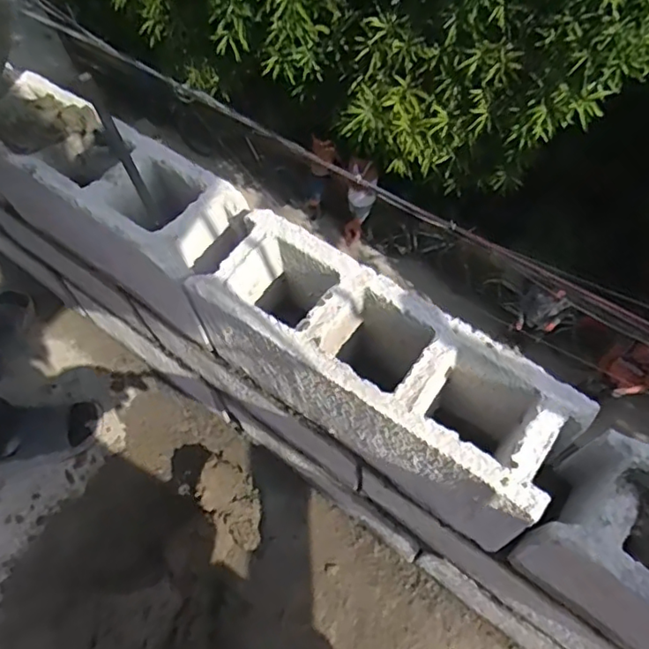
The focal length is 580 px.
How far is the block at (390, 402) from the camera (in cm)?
62.3
